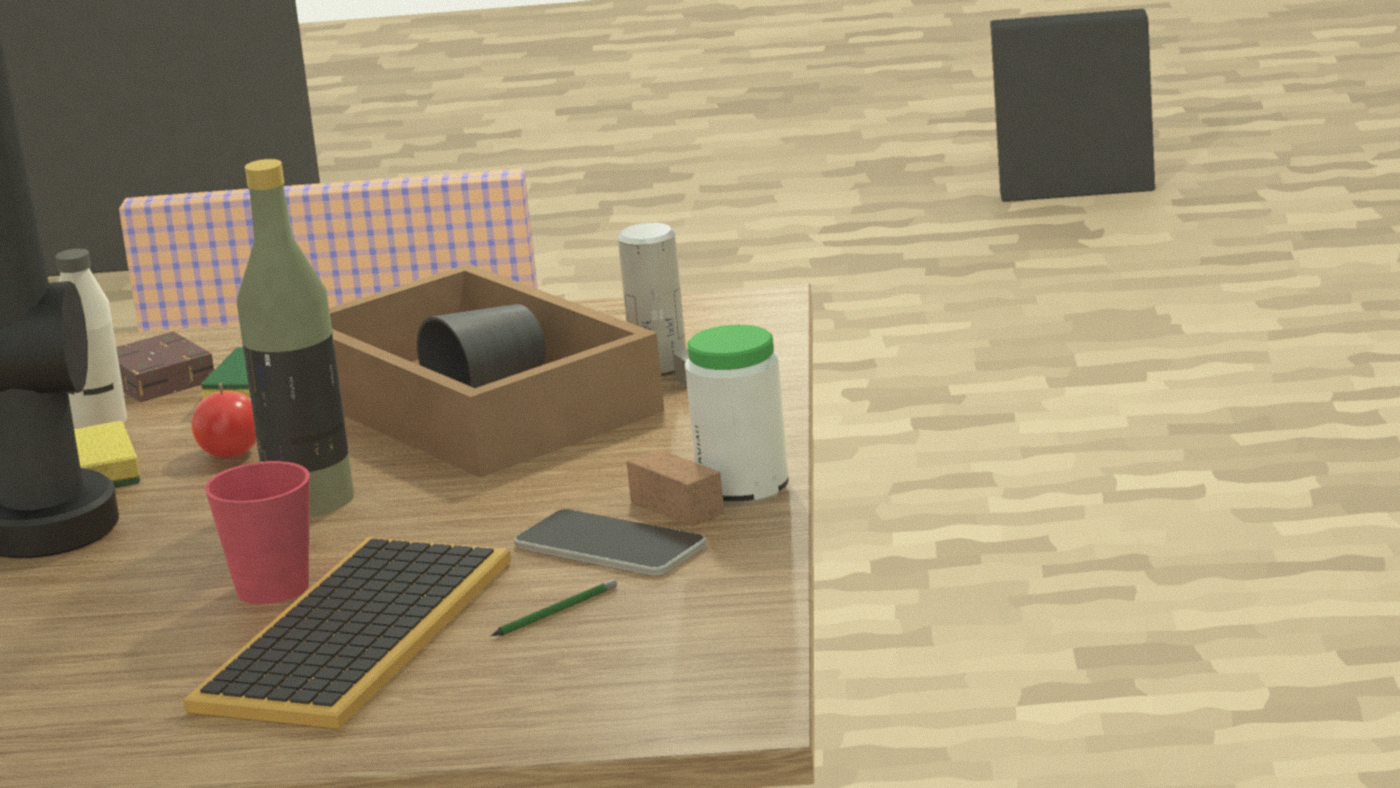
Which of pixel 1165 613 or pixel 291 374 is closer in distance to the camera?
pixel 291 374

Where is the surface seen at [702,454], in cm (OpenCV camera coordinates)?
(0.2, 5.0, 275.2)

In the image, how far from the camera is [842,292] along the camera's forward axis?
5471 mm

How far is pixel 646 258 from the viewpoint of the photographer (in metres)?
3.014

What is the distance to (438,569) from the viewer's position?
8.685 feet

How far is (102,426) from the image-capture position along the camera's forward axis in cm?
298.9

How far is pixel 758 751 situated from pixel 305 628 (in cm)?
41.6

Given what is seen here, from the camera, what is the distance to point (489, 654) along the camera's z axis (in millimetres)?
2530

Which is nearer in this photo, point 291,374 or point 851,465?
point 291,374

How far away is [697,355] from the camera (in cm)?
272.2

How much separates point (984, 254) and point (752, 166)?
0.720 m

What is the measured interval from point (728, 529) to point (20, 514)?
0.597 m

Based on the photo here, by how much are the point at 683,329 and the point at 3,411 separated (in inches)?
25.25

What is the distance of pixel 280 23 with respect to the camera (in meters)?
5.735

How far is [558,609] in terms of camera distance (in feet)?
8.491

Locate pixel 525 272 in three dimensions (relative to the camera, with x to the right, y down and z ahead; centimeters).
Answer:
(-25.0, -17.4, 475.3)

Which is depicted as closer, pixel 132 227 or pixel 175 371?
pixel 175 371
